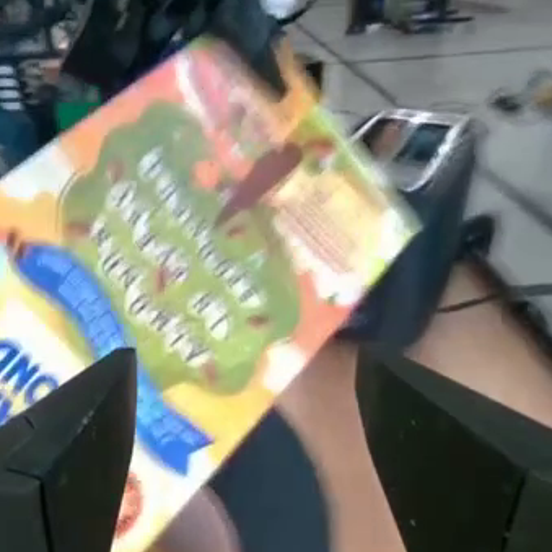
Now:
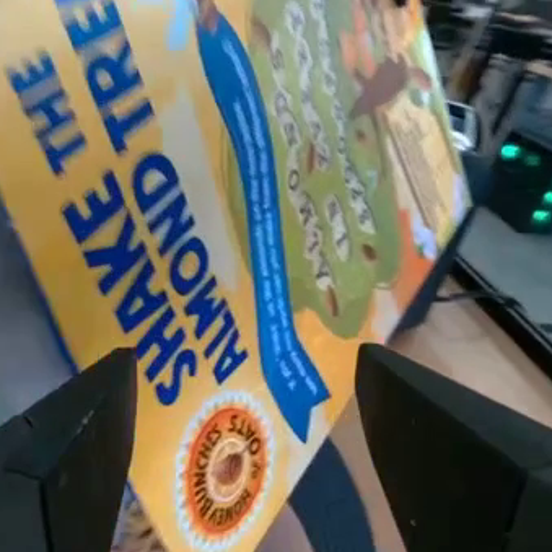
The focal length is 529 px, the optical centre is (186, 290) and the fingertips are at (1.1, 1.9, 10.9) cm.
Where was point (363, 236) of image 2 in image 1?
[248, 311]
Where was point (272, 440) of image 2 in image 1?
[147, 480]
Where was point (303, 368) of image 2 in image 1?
[178, 427]
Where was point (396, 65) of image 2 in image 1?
[281, 153]
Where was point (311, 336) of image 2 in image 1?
[187, 402]
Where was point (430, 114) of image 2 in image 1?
[335, 174]
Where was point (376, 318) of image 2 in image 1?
[269, 371]
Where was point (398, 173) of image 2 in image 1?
[292, 242]
